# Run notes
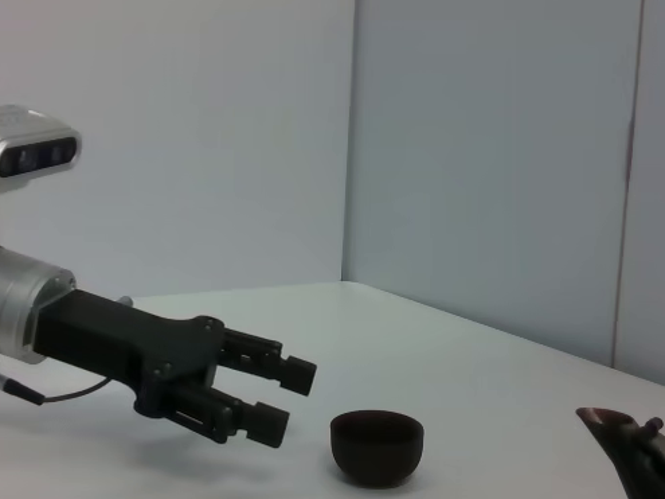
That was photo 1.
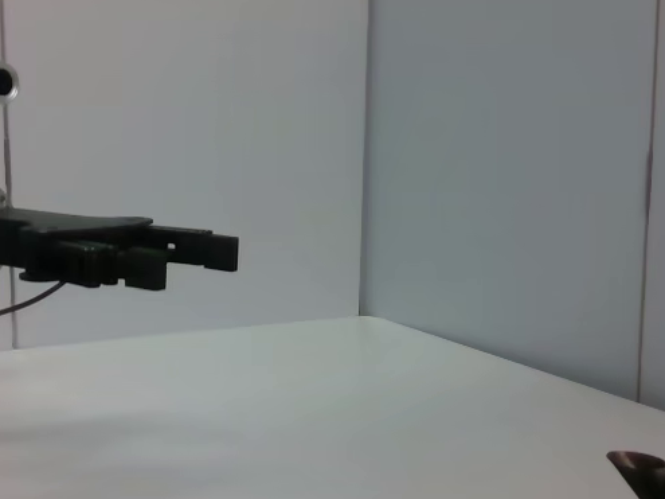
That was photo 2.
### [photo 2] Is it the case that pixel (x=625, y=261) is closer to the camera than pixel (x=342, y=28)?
Yes.

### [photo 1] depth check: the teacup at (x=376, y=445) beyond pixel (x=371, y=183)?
No.

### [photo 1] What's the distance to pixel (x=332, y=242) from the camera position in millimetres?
980 millimeters.

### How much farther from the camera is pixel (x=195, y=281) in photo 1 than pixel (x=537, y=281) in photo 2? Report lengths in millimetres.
125 millimeters.

